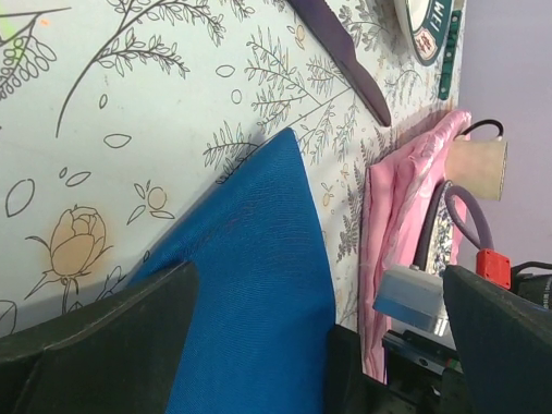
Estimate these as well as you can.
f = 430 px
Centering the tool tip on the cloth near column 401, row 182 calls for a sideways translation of 6 cm to the right.
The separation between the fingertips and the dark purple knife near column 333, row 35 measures 15 cm.
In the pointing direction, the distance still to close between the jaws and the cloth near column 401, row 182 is 15 cm.
